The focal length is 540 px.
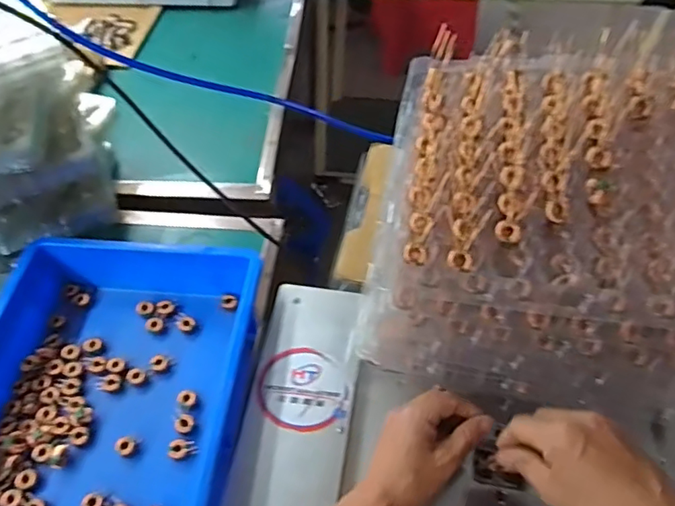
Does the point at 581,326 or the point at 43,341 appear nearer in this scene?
the point at 581,326

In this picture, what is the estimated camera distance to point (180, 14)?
1.168 meters

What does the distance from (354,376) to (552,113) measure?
31.2cm

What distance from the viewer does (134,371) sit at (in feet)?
1.904

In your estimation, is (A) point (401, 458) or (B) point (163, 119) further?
(B) point (163, 119)

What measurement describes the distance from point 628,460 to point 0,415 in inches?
23.10

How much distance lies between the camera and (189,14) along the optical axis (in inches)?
46.13

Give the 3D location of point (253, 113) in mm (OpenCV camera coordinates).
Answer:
(-154, -238, 981)

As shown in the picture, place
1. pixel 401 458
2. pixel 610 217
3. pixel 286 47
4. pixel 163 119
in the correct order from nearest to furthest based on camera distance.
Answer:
pixel 401 458, pixel 610 217, pixel 163 119, pixel 286 47

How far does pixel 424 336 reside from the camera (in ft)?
1.706

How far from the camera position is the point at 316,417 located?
52.5 centimetres

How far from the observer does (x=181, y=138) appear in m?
0.988

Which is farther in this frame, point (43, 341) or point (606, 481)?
point (43, 341)

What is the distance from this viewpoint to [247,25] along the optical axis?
3.812 feet

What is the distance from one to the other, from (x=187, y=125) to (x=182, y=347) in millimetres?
508

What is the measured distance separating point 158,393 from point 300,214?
1217mm

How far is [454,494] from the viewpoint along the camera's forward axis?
551 millimetres

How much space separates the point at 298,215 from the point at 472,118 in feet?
4.018

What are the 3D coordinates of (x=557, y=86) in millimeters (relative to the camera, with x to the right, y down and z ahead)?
(205, -152, 566)

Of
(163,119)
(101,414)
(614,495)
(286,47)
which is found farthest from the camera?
(286,47)

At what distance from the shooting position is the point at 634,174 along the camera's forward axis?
539 millimetres

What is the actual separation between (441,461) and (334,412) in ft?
0.405

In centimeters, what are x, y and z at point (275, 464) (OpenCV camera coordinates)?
(-6.1, 20.5, 49.0)
